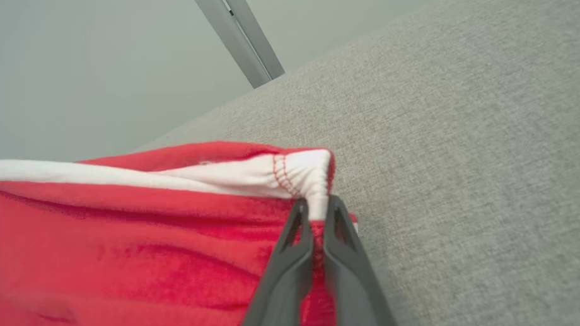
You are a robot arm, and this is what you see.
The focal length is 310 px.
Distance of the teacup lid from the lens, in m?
I can't spot any teacup lid.
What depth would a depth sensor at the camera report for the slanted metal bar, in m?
0.545 meters
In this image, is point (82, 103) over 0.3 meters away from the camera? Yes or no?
Yes
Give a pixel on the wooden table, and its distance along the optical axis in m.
The camera can't see the wooden table from here.
